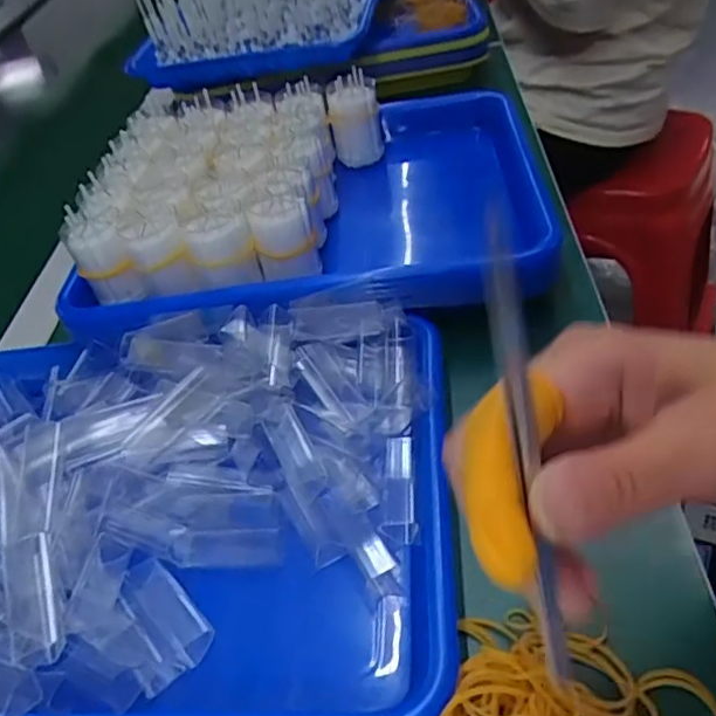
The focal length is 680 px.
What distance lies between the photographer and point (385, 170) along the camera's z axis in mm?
611

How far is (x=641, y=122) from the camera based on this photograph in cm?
102.4

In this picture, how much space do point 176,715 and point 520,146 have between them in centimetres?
45.7

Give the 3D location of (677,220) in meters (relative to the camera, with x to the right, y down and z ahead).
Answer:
(0.505, -0.217, 1.080)

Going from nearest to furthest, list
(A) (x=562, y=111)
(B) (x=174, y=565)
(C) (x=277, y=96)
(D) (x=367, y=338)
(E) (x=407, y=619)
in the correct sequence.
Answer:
(E) (x=407, y=619) < (B) (x=174, y=565) < (D) (x=367, y=338) < (C) (x=277, y=96) < (A) (x=562, y=111)

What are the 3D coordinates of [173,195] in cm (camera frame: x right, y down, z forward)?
(-12.5, -11.0, 46.5)

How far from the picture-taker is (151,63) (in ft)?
2.406

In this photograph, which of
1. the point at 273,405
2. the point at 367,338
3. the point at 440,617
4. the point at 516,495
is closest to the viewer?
the point at 516,495

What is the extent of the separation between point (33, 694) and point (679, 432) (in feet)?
0.896

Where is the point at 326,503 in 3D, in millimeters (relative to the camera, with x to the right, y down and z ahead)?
(-15, 72, 340)

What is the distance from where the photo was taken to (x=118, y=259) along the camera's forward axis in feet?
1.485

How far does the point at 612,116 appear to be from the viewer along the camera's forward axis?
3.391 ft

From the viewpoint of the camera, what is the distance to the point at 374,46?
76.5cm

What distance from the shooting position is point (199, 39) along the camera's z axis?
722 mm

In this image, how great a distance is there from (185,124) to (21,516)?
1.135 feet

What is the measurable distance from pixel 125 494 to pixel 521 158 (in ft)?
1.265

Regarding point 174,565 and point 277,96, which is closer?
point 174,565

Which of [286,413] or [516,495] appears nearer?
[516,495]

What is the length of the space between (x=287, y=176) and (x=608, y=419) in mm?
314

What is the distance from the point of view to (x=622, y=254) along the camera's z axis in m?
1.245

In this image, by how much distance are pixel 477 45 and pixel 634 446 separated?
2.187ft

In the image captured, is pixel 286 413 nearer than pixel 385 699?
No

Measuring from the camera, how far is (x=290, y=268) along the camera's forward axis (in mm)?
459
